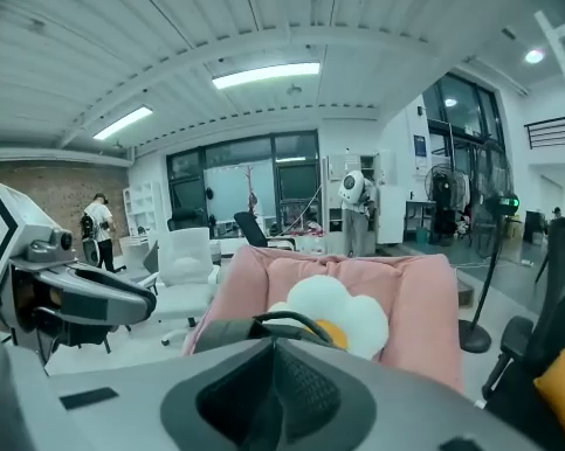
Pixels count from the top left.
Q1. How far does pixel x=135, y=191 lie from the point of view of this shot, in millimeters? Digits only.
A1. 3470

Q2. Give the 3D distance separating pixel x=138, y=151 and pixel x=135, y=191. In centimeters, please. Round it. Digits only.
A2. 107

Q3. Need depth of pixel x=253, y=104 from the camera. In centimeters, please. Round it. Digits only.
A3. 304

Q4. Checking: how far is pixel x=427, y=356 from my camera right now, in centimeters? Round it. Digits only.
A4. 23

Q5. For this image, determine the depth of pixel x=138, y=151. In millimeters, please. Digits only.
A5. 3605

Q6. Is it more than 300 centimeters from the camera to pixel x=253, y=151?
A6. Yes

